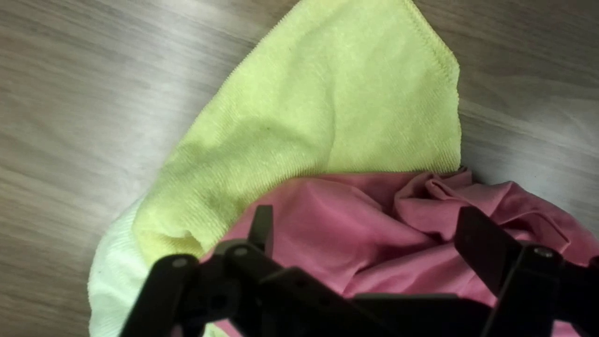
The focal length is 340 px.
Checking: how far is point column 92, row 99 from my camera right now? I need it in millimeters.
229 mm

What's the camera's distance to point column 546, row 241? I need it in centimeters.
20.3 cm

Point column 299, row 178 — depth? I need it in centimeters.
21.6 cm

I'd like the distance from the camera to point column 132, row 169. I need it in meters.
0.238 m

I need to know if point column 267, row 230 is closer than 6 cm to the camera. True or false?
false

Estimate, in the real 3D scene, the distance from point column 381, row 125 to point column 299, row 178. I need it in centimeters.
7.1 cm

